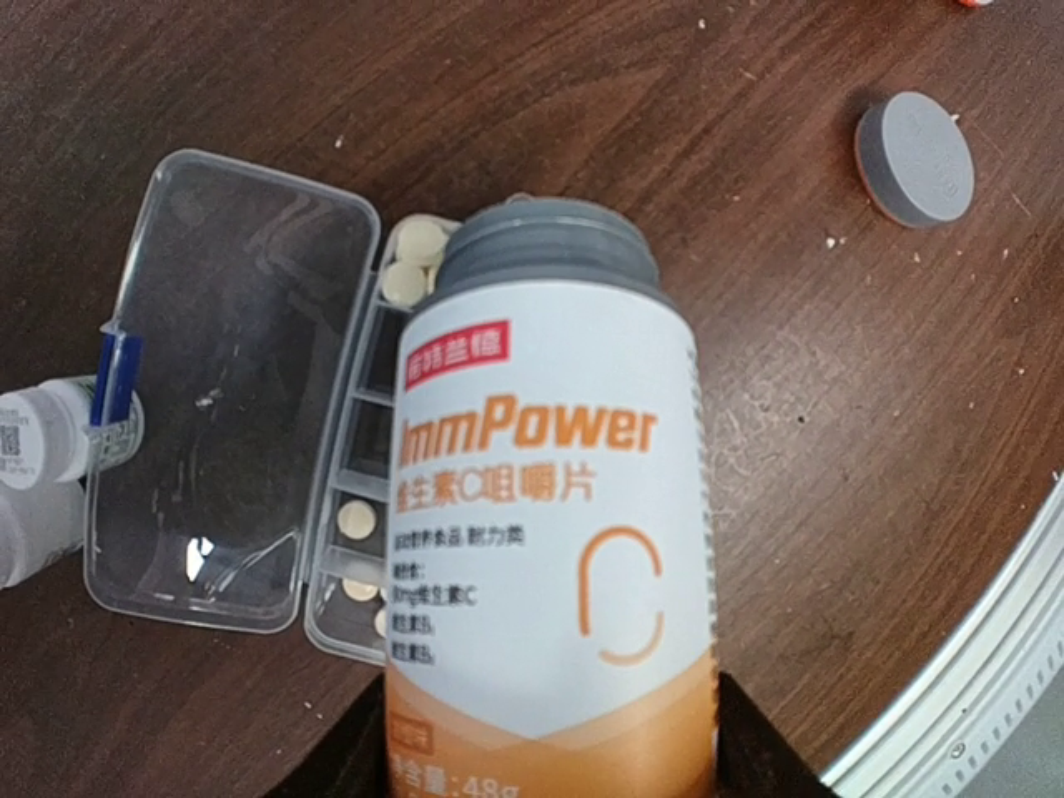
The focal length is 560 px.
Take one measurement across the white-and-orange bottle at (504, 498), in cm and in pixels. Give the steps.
Real size: about 4.4 cm
Edge pixels: (391, 498), (707, 498)
Size in pixels = 707 - 391 = 316 px
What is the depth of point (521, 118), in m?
0.156
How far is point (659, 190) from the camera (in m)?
0.164
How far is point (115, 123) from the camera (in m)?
0.135
